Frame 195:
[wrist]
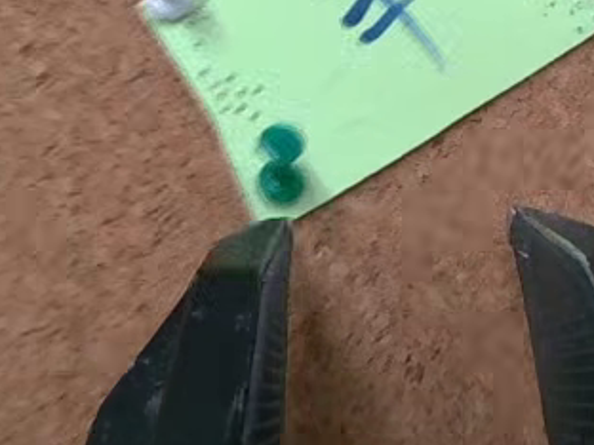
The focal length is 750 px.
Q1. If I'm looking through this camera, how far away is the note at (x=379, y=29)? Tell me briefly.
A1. 13.6 cm, roughly.

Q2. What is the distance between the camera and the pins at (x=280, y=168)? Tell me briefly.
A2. Approximately 11.8 cm.

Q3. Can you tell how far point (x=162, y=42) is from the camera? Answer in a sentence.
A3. Point (x=162, y=42) sits about 13.4 cm away.

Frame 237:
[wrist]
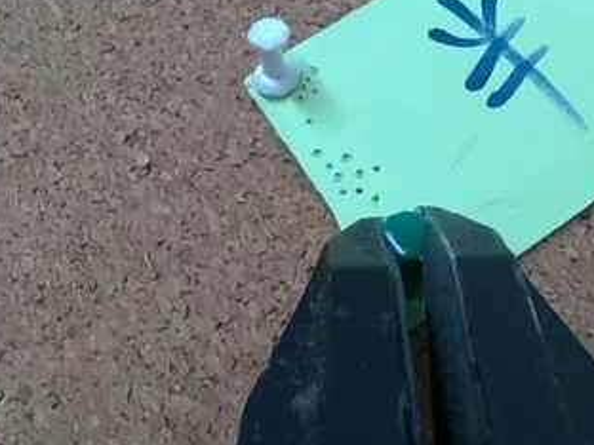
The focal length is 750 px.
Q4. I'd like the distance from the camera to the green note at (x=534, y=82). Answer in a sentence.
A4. I'd estimate 12.2 cm.

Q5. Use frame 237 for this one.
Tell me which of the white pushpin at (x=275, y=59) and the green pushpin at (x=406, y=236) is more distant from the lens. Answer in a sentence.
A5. The white pushpin, it's more distant.

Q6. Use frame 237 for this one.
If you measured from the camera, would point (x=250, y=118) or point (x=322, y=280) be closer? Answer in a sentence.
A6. Point (x=322, y=280) sits closer.

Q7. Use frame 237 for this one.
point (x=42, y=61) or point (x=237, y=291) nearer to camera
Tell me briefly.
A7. point (x=237, y=291)

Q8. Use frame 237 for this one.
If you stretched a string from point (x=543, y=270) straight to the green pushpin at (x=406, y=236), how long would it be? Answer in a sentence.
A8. My estimate is 2.6 cm.

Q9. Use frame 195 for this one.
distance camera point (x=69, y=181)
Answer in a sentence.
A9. Point (x=69, y=181) sits about 12.3 cm away.

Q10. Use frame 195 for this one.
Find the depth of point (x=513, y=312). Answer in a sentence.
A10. The depth is 11.7 cm.

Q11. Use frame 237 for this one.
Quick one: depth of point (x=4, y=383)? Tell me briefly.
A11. About 11.2 cm from the camera.

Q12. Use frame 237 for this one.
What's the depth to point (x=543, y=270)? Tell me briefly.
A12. Somewhere near 10.8 cm.

